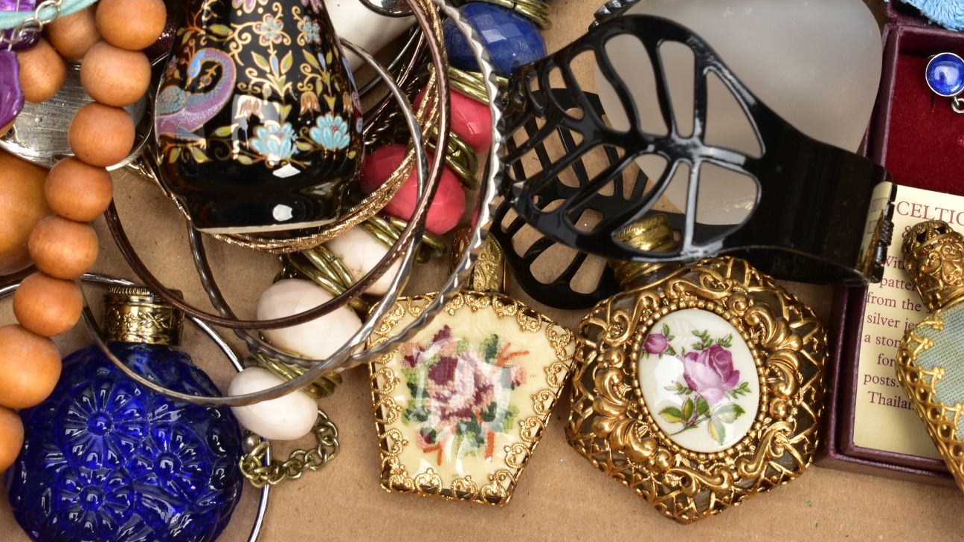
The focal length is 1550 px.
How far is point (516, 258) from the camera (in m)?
0.31
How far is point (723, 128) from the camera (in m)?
0.26
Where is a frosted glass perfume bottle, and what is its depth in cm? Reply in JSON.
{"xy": [750, 4], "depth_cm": 26.3}
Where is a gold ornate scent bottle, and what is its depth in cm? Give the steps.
Location: (698, 381)
Edge pixels: (660, 215), (725, 508)
Size in pixels = sqrt((725 - 660)^2 + (508 - 215)^2) = 300 px
True size: about 5.8 cm
Depth = focal length * true size / size in pixels = 1550 * 5.8 / 300 = 30.0 cm
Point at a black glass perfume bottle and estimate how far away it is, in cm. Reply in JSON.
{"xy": [251, 13], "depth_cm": 26.0}
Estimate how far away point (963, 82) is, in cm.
31.4
